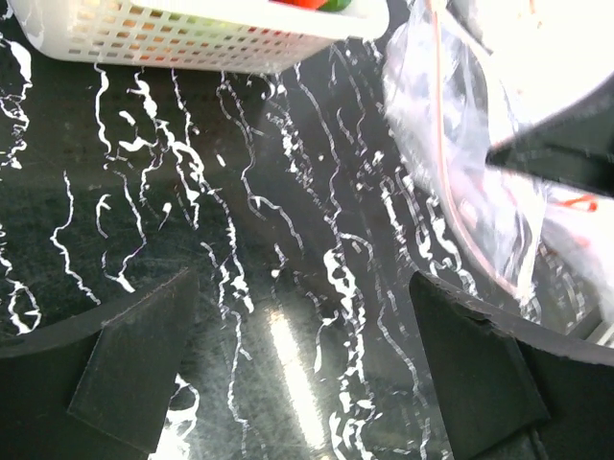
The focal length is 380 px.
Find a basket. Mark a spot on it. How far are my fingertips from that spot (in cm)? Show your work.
Where the fingertips would meet: pixel (303, 282), depth ≈ 14.9 cm
Basket: pixel (193, 33), depth ≈ 22.7 cm
Forward = object depth - fingertip depth = 22.7 - 14.9 = 7.8 cm
Right of the fingertips ≈ -6.9 cm
Down from the fingertips ≈ -14.2 cm
Total distance = √(forward² + right² + down²) = √(7.8² + (-6.9)² + (-14.2)²) = 17.6 cm
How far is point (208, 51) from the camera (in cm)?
25.9
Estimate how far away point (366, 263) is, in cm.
34.2
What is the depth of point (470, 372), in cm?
9.8
